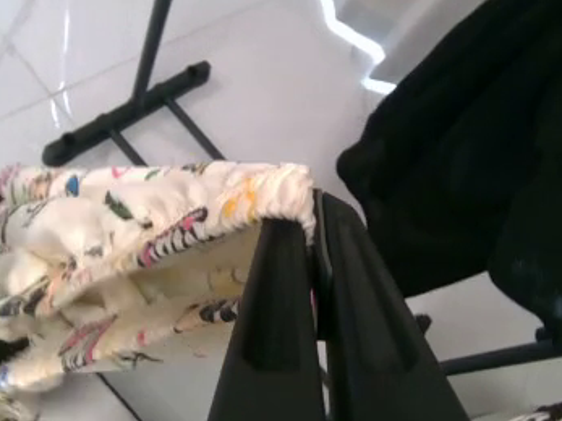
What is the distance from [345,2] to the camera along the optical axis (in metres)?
1.207

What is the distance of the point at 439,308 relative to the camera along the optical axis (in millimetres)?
1157

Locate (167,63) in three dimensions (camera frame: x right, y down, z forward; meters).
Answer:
(-0.247, -0.317, 1.131)

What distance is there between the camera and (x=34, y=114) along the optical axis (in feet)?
3.187

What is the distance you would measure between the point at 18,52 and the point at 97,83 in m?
0.158

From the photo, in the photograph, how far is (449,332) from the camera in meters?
1.143

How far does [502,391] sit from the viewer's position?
1143mm

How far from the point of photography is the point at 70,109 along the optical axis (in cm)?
100.5

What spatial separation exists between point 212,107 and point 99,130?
0.259 meters

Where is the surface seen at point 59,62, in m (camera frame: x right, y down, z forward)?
(-0.444, -0.295, 1.031)

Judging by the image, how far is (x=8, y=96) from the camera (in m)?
0.963

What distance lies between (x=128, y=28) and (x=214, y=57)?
19.4 cm

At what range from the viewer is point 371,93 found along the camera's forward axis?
4.227 ft

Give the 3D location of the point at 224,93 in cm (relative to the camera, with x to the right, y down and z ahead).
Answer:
(-12.7, -25.9, 116.1)

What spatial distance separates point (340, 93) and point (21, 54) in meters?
0.706

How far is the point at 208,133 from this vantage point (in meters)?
1.111
